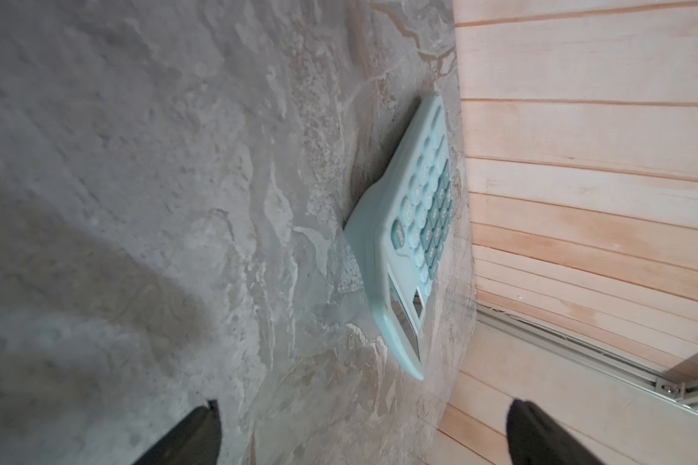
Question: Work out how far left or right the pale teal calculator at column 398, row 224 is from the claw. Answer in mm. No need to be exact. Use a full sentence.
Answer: Measured sideways from the fingers, the position of the pale teal calculator at column 398, row 224 is 18mm to the right.

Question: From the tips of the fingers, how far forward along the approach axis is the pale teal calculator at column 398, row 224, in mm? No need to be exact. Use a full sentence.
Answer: Measured along the approach axis, the fingertips are short of the pale teal calculator at column 398, row 224 by 84mm.

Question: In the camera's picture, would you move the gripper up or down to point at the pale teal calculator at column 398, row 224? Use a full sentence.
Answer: For the jaws to point directly at the pale teal calculator at column 398, row 224, the camera frame direction is up.

